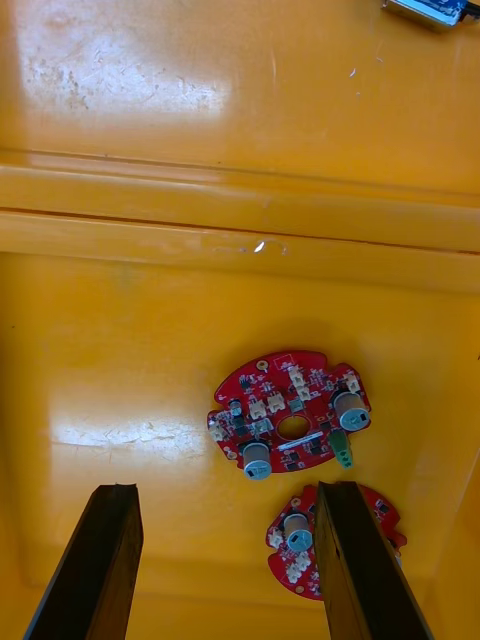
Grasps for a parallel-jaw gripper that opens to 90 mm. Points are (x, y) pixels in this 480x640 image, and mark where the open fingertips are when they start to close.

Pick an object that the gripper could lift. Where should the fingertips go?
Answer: [[218, 362], [276, 481]]

